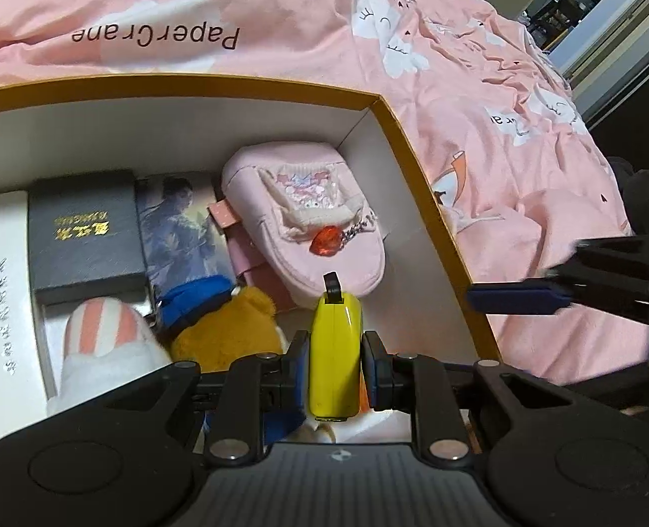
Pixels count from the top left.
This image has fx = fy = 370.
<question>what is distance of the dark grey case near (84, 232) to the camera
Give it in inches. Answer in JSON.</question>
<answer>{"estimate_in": 7.3}</answer>
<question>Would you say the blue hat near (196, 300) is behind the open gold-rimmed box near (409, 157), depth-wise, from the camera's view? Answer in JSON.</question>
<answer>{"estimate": false}</answer>
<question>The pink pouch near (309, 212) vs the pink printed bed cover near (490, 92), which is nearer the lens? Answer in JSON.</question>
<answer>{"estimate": "pink pouch"}</answer>
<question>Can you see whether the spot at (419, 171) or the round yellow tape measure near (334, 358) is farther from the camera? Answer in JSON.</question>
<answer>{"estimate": "spot at (419, 171)"}</answer>
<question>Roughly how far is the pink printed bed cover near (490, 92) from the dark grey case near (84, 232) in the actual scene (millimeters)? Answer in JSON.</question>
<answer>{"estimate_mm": 612}</answer>
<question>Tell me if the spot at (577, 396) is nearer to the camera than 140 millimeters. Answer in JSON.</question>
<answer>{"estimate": true}</answer>
